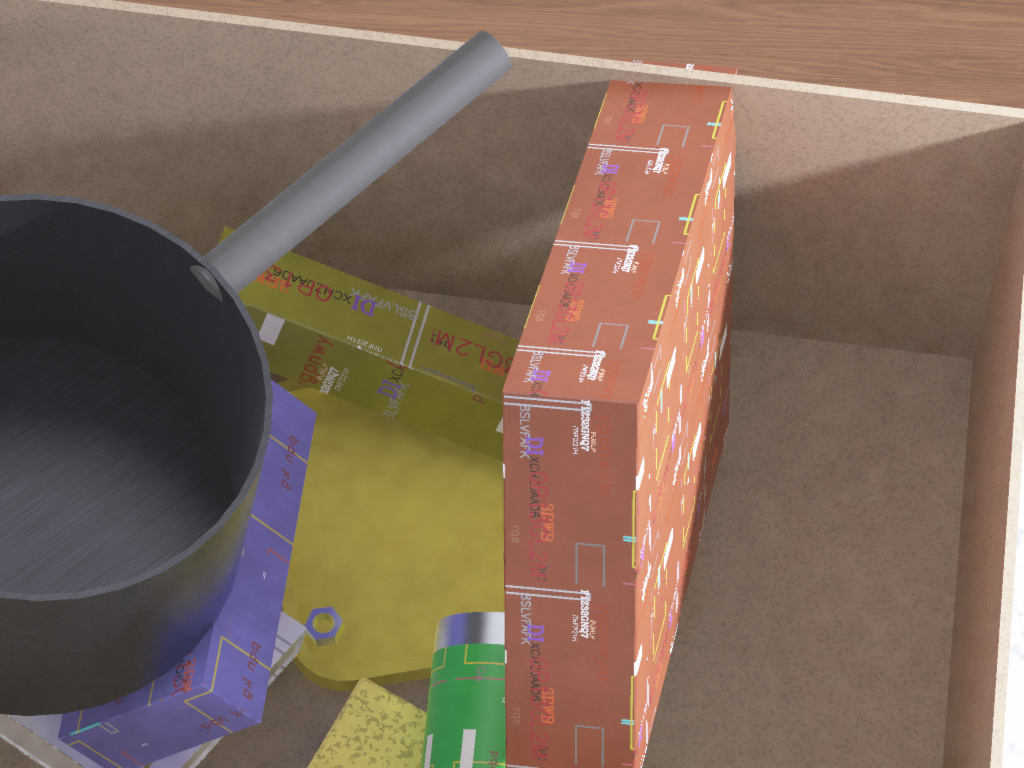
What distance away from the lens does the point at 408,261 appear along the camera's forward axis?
209.3 centimetres

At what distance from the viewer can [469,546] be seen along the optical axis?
2041 millimetres

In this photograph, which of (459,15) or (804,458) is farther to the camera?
(459,15)

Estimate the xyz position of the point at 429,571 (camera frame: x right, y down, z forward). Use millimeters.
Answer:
(-40, 92, 2033)

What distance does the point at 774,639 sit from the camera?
6.641ft

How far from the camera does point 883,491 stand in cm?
206.8

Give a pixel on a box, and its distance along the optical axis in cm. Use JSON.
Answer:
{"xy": [617, 425], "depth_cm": 169.0}

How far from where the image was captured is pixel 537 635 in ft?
5.741

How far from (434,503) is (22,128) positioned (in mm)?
273

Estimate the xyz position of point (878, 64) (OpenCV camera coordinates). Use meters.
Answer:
(0.260, -0.227, 2.951)

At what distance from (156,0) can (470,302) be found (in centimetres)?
90.3

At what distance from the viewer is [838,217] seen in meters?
2.012

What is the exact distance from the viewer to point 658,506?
1.780 m

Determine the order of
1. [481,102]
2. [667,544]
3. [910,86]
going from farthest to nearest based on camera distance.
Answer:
[910,86] > [481,102] > [667,544]

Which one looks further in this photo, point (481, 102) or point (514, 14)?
point (514, 14)

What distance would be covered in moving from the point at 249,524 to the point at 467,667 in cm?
11.8

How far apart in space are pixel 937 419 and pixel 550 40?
0.919 metres

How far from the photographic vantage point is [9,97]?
200.9cm
